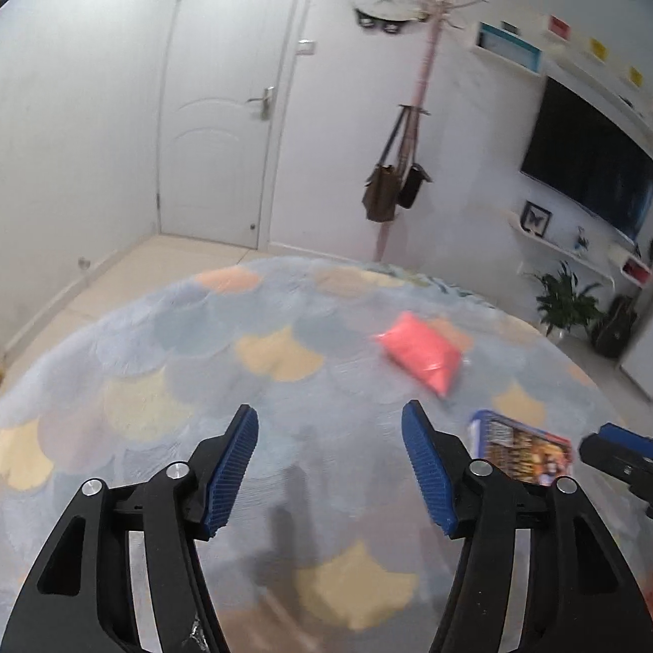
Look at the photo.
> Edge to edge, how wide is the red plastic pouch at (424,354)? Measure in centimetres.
~6.0 centimetres
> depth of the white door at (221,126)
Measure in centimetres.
~140.6 centimetres
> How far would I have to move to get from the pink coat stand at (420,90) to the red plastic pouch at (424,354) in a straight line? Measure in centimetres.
~136.7 centimetres
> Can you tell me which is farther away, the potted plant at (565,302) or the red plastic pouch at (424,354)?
the potted plant
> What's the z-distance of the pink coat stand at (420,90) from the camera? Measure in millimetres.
~999 millimetres
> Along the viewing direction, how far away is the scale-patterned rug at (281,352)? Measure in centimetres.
~21.5 centimetres
